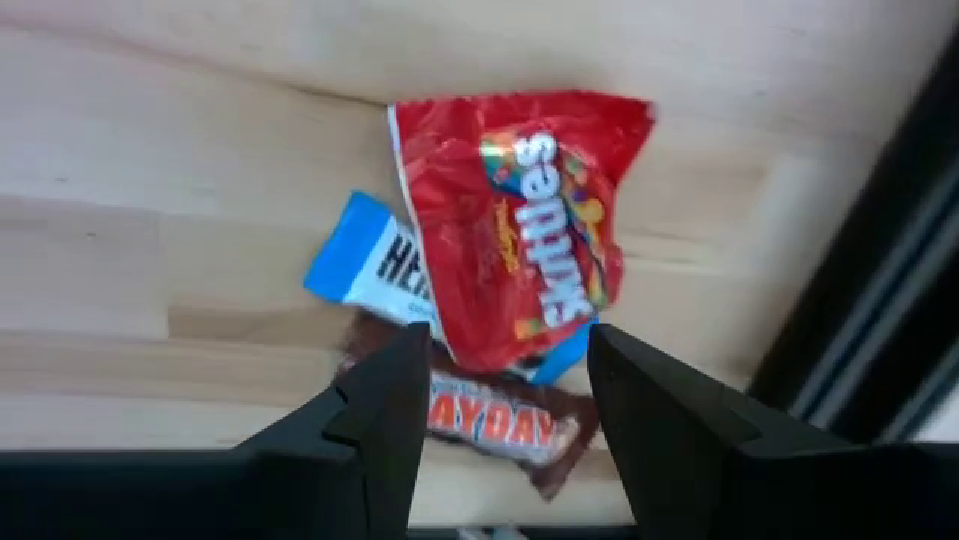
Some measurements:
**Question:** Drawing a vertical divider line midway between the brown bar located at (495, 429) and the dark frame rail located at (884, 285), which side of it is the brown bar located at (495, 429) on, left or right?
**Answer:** Left

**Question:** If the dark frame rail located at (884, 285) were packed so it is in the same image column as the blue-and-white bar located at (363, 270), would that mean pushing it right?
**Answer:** No

